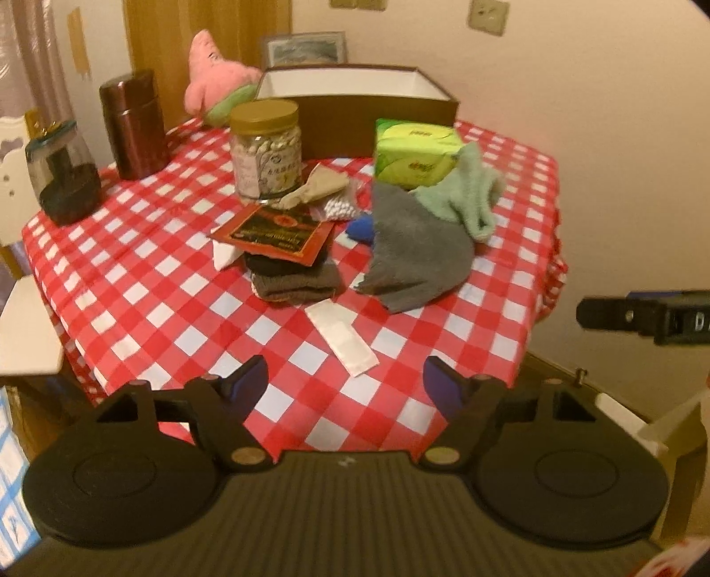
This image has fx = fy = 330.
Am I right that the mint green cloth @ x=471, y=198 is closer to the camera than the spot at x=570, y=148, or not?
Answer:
yes
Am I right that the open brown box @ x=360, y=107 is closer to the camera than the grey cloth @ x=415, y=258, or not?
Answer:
no
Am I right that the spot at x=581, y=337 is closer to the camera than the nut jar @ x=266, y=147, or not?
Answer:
no
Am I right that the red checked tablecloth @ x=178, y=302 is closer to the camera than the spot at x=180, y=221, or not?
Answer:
yes
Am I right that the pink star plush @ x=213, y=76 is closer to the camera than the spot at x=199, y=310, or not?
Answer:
no
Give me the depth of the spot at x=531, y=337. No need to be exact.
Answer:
Seen from the camera, the spot at x=531, y=337 lies at a depth of 102 cm.
